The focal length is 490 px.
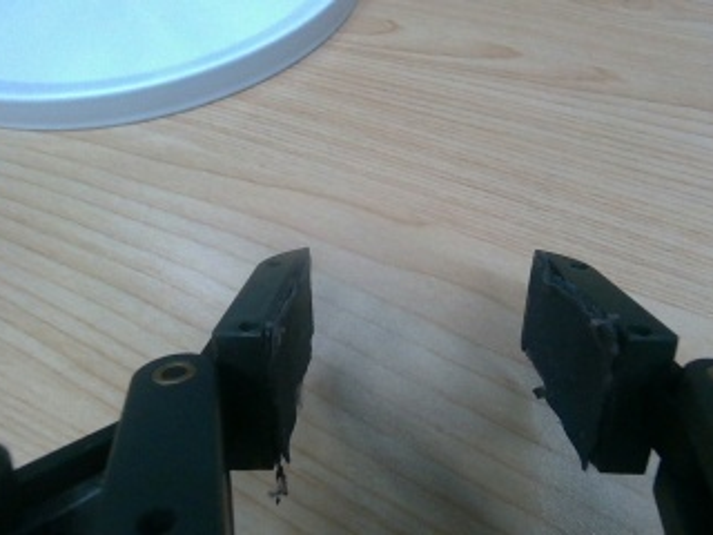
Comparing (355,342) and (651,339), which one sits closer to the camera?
(651,339)

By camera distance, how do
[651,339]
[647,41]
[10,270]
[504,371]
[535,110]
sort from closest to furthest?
1. [651,339]
2. [504,371]
3. [10,270]
4. [535,110]
5. [647,41]

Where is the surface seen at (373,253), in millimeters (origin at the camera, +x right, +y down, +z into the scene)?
(5, -4, 131)

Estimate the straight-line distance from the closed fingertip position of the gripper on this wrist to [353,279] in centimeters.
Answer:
2.0

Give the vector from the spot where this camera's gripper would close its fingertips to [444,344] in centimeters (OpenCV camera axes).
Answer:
(0.9, 1.0, 0.3)

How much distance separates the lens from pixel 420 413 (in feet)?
0.347

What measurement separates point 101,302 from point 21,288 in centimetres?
2.4

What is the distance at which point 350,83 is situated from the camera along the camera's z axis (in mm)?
174

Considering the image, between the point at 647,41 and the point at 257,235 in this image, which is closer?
the point at 257,235

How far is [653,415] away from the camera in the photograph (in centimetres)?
6.9

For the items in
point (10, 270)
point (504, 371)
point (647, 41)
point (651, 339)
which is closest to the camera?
point (651, 339)

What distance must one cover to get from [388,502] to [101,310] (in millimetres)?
85

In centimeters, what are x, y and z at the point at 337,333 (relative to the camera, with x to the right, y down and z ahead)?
(-0.5, 1.6, 11.8)

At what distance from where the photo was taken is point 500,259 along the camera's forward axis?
0.420 feet

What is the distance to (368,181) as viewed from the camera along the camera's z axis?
14.6 centimetres

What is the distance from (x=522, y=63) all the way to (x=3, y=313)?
183 millimetres

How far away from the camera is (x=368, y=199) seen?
0.466 feet

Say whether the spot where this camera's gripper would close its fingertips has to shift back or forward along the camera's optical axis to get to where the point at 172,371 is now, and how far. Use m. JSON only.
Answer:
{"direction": "back", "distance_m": 0.043}

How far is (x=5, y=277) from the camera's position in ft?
0.433

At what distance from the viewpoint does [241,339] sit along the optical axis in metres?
0.070

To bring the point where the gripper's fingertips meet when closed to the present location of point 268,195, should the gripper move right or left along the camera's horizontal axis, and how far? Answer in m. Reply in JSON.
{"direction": "left", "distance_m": 0.038}

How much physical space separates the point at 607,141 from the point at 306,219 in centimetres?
9.9

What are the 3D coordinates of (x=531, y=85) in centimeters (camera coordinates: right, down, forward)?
(6.2, -6.4, 16.9)

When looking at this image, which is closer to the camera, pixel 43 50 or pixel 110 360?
pixel 110 360

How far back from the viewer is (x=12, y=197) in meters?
0.149

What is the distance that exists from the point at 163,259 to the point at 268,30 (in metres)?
0.097

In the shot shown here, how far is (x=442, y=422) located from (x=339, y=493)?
0.026 metres
